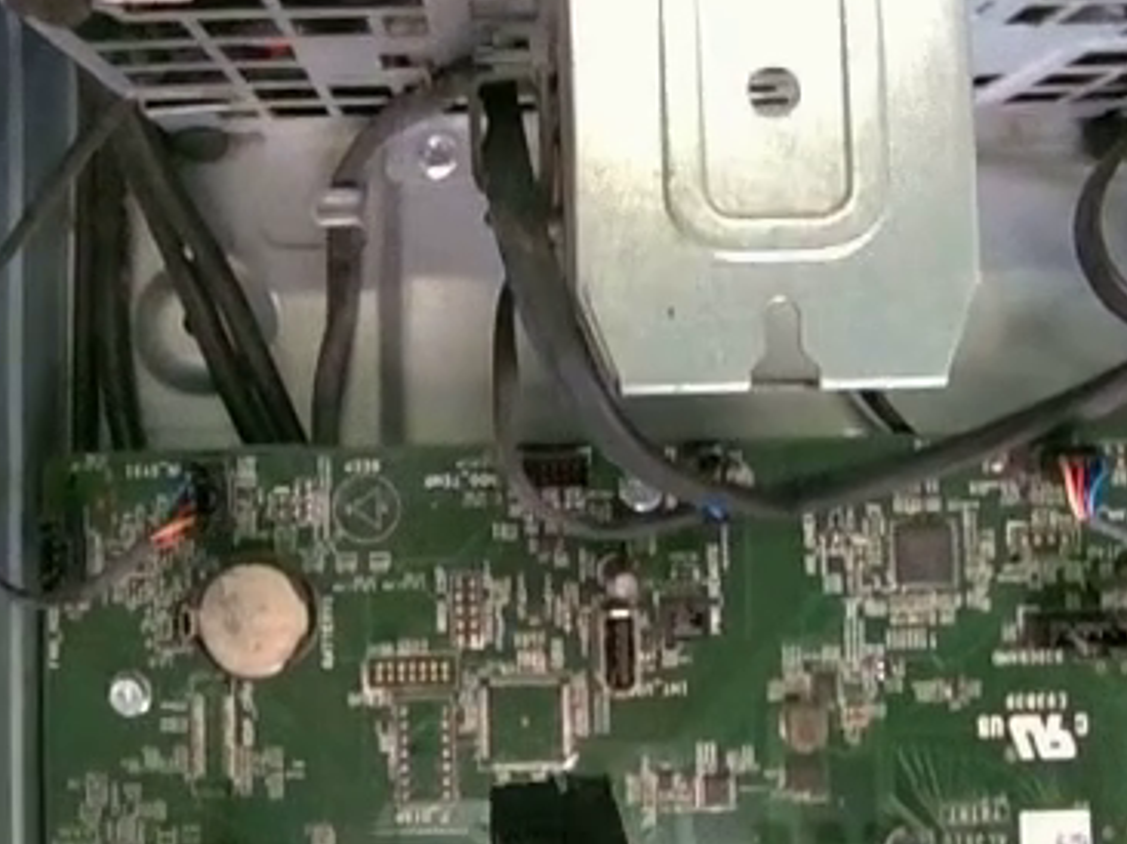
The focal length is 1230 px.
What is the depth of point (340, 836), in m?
0.22
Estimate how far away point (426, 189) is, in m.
0.24
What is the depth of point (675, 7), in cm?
14.7
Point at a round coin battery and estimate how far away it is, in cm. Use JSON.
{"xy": [250, 620], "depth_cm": 21.8}
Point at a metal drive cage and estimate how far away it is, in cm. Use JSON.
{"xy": [771, 38], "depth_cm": 14.6}
